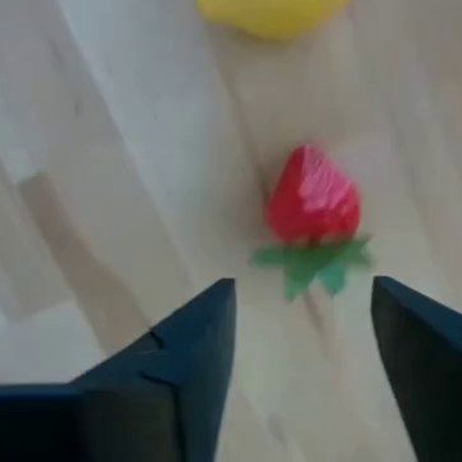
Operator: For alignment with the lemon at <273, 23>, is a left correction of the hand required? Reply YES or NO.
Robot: YES
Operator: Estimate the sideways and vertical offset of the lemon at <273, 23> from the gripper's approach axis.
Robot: The in-plane displacement from the gripper axis to the lemon at <273, 23> amounts to 1.0 centimeters left and 6.9 centimeters up.
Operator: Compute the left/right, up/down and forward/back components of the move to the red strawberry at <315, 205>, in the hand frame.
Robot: My fingers reach the red strawberry at <315, 205> once I move 0.2 centimeters right, 1.7 centimeters up and 2.8 centimeters forward.
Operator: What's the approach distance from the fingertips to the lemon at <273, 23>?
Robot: The fingertips would come level with the lemon at <273, 23> after a forward move of 3.6 centimeters.
